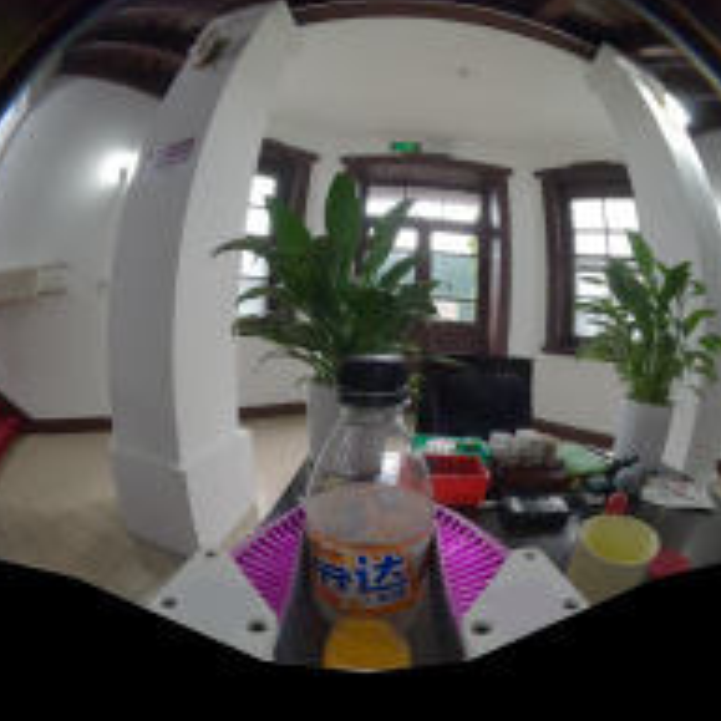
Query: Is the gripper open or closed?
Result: The gripper is open, with its two fingers spread apart.
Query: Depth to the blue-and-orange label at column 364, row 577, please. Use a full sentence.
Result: From the look of it, the blue-and-orange label at column 364, row 577 is 0.10 meters from the camera.
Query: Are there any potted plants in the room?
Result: Yes, there are.
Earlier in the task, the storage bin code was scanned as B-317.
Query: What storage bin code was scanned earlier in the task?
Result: The scanned storage bin code was B-317.
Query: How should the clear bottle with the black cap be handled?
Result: Grip it gently around its sides and keep it upright so the thin plastic isn't crushed.
